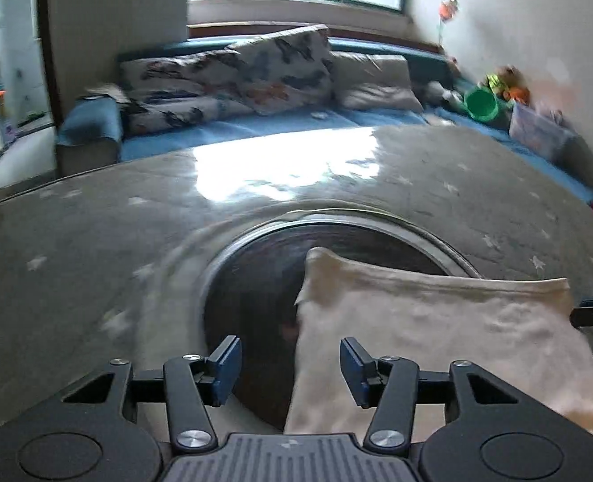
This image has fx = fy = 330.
Find the depth of the round dark well near 271,271. Don't guess: give 'n/a' if it isn't shown.
=> 27.9 cm.
